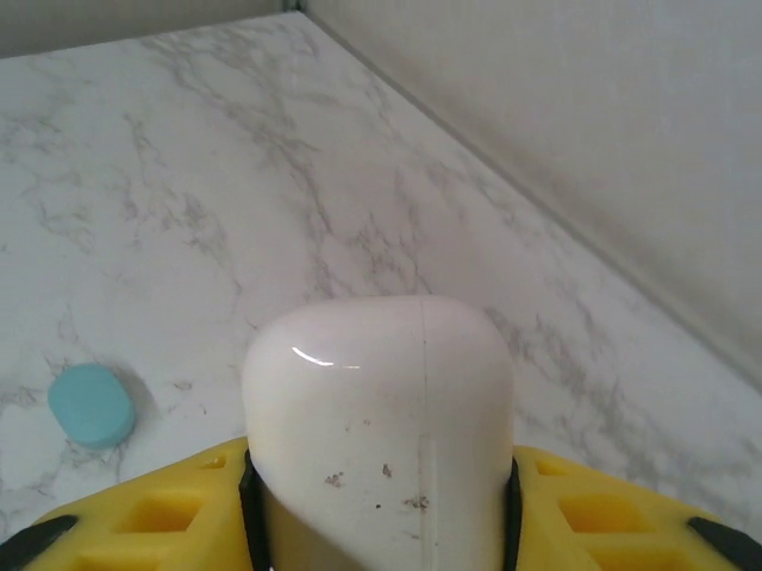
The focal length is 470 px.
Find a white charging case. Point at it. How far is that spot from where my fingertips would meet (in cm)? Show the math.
Where the fingertips would meet: pixel (387, 462), depth ≈ 9.4 cm
White charging case: pixel (379, 422), depth ≈ 6.6 cm
Ahead = object depth − fingertip depth = 6.6 − 9.4 = -2.8 cm
Right of the fingertips ≈ -0.2 cm
Down from the fingertips ≈ -1.6 cm
Distance = √(ahead² + right² + down²) = √((-2.8)² + (-0.2)² + (-1.6)²) = 3.2 cm
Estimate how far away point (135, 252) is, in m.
0.406
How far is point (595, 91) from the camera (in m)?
0.480
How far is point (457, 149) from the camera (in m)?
0.595
